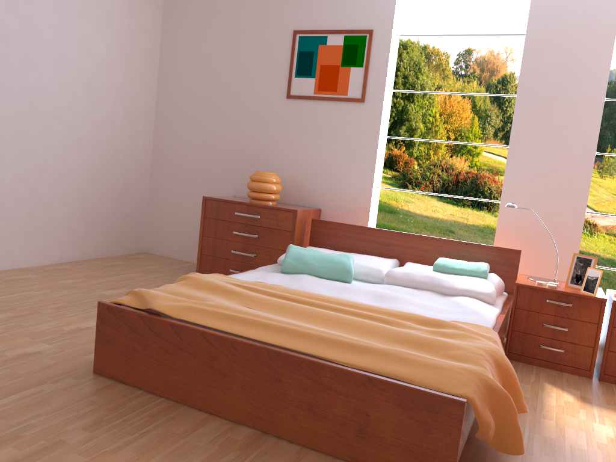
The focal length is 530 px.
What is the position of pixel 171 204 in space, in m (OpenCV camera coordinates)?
(-1.21, -0.24, 4.71)

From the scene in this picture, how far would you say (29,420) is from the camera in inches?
68.1

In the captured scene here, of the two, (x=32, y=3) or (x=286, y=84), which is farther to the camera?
(x=286, y=84)

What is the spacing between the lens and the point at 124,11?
4.25 metres

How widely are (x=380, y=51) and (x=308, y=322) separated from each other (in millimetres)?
2487

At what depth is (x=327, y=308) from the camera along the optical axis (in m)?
2.24

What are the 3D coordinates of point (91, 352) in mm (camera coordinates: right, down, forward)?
(-956, 537, 2353)

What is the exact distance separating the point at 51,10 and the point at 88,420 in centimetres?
304

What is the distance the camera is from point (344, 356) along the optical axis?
5.75ft

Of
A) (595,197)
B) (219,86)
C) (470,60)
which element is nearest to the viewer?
(219,86)

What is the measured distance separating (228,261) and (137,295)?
6.00 feet

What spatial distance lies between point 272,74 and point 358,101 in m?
0.78

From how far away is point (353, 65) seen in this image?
3.93 metres

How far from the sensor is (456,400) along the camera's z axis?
1.53 m

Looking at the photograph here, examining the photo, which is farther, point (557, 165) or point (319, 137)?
point (319, 137)

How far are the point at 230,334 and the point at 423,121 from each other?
440 centimetres

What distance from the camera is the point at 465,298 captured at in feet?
9.21

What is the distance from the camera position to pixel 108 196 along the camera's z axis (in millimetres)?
4383

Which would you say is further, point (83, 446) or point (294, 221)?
point (294, 221)

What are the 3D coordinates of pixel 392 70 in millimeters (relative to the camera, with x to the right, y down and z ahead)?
(622, -1184, 3926)

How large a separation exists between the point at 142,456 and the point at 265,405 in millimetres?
419

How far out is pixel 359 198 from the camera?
3.97 meters

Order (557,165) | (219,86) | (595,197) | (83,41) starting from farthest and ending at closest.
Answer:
(595,197) > (219,86) > (83,41) > (557,165)
